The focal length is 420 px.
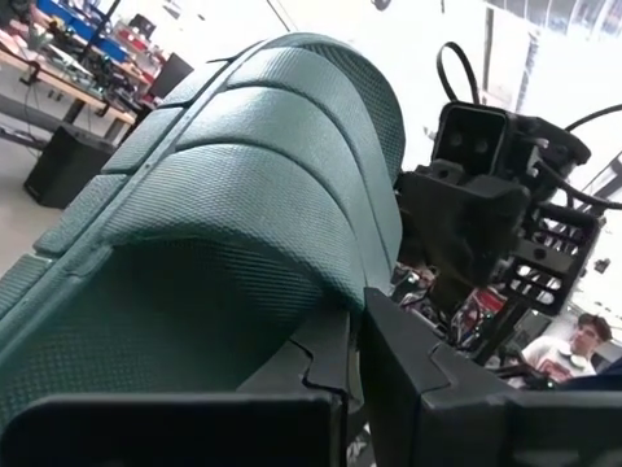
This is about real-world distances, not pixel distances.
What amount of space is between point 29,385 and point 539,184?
0.942ft

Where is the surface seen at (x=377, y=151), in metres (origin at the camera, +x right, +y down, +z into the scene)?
(0.023, -0.028, 0.144)

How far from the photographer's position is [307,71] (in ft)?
0.415

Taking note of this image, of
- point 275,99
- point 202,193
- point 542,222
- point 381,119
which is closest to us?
point 202,193

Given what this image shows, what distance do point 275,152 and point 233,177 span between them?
0.014m

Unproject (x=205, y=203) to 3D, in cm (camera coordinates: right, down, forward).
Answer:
(-2.2, -0.6, 8.9)

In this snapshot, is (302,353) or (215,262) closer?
(302,353)

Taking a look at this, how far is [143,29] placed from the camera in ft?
14.230

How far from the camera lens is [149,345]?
0.108m

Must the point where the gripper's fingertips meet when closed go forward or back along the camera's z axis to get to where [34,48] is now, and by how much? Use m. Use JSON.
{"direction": "forward", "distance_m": 3.089}

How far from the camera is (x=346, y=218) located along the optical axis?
11.3 centimetres

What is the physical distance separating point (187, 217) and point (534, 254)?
0.782 ft

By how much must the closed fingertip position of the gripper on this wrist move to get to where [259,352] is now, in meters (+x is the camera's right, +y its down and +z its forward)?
(-0.027, 0.013, 0.009)

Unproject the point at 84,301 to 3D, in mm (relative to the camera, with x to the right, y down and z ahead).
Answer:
(-51, 15, 95)

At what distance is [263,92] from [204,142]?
23 mm

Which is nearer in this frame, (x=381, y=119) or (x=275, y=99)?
(x=275, y=99)

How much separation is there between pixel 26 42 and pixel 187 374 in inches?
159.46

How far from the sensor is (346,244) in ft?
0.345

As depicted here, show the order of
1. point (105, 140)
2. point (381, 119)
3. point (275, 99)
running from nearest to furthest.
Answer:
point (275, 99) < point (381, 119) < point (105, 140)

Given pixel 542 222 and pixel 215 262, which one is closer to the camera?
pixel 215 262

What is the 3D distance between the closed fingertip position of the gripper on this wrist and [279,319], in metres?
0.022

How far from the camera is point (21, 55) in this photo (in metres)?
3.014

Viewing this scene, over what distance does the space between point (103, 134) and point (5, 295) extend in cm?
458.6

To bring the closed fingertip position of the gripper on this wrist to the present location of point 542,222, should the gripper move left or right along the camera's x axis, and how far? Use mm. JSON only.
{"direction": "right", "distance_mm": 137}

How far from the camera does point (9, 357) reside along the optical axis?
8.7 centimetres

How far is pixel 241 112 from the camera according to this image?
4.30 inches

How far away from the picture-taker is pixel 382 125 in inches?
6.19
